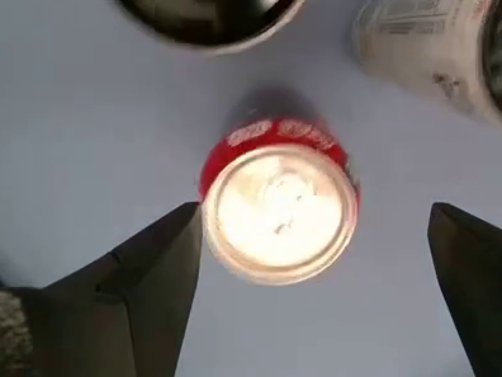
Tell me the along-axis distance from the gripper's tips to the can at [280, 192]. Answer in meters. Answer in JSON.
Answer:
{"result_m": 0.031}
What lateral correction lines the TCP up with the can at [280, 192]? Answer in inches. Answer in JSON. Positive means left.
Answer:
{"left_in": 0.4}
